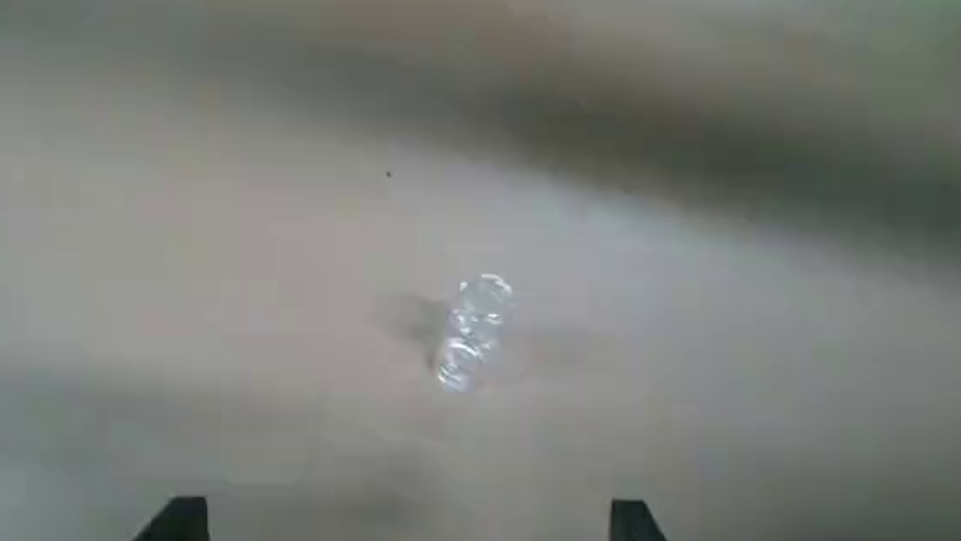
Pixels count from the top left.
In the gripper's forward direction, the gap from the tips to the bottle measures 0.22 m.
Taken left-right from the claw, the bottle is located 0.02 m to the right.
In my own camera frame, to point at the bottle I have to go up.
